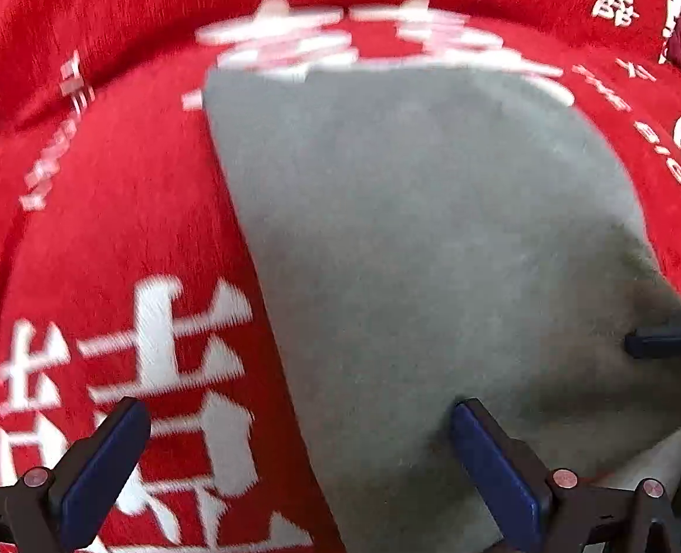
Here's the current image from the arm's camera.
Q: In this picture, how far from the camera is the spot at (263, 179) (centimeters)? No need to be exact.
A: About 15 centimeters
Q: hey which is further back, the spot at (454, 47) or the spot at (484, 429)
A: The spot at (454, 47)
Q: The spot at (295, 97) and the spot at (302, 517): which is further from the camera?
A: The spot at (295, 97)
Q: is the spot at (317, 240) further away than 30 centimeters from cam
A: No
